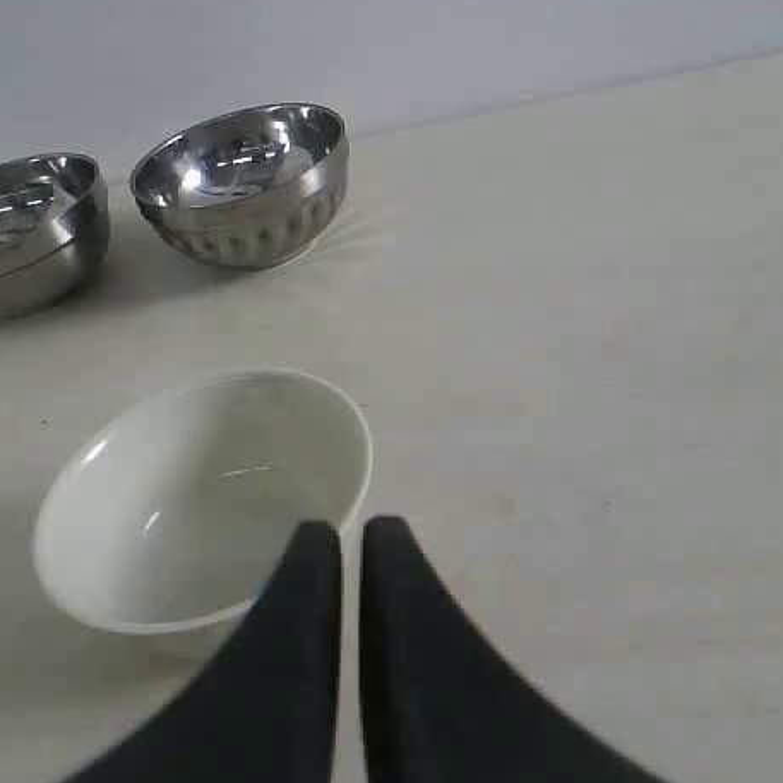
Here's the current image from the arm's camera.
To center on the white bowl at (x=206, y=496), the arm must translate left.
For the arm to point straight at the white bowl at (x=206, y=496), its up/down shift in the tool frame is 4.5in down.
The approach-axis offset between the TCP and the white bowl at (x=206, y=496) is 8.8in.
